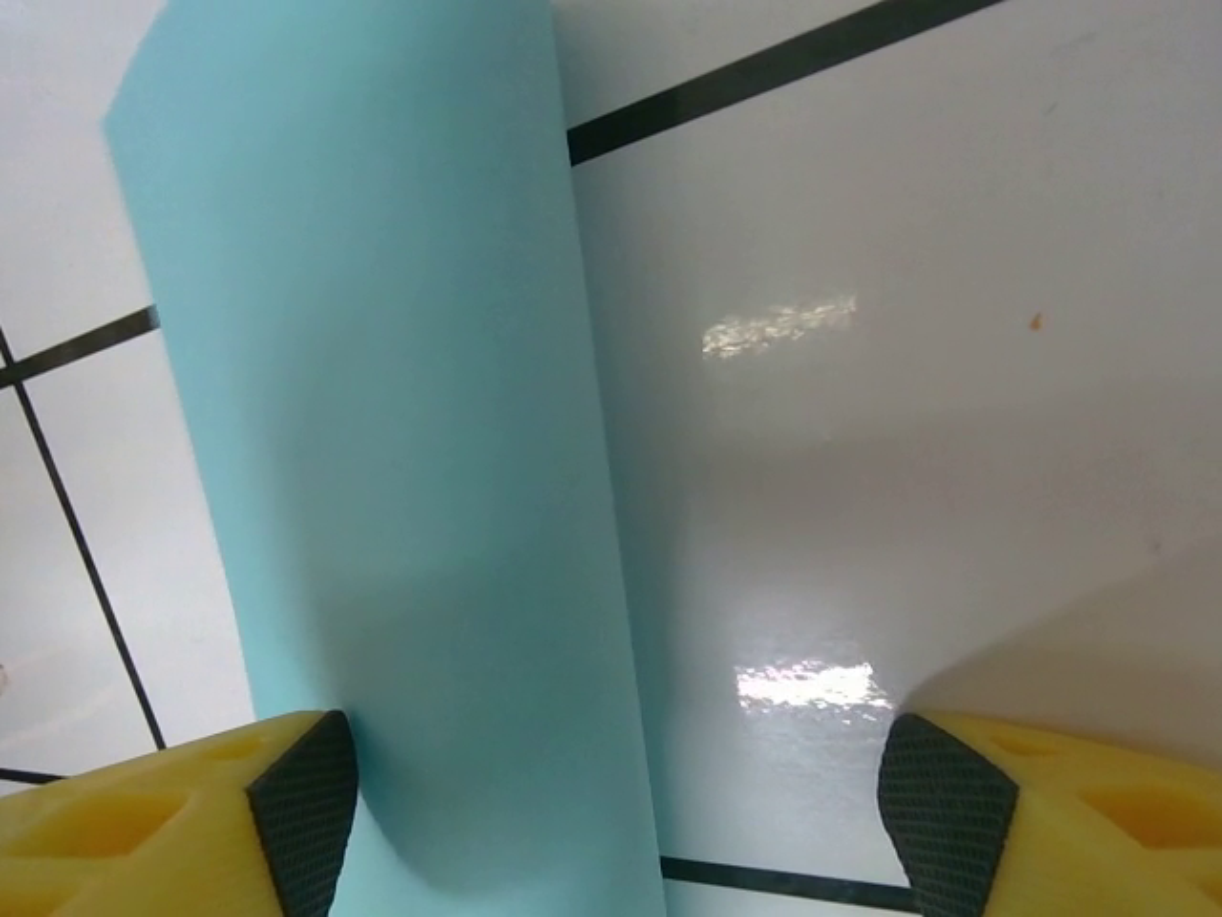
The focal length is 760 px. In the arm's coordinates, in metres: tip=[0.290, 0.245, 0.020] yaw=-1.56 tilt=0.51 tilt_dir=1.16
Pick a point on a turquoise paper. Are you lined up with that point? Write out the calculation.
Turquoise paper: at (346, 170)
Spot straight below the gripper: (665, 697)
Error right in the image ≈ -0.032 m
Error up in the image ≈ 0.068 m
Image right, in the arm's axes = (cos(yaw), sin(yaw)) = (cos(-1.56), sin(-1.56)) = (0.011, -1.000)
Image up, in the arm's axes = (-sin(yaw), cos(yaw)) = (1.000, 0.011)
Move = error right * image right + error up * image up = -0.032 * (0.011, -1.000) + 0.068 * (1.000, 0.011) = (0.068, 0.033) m
Target = tip + move = (0.290, 0.245) + (0.068, 0.033) = (0.358, 0.278) m
Distance to move = sqrt(0.068^2 + 0.033^2) = 0.076 m
Lined up (within 0.02 m)? 0.076 >= 0.02, so no
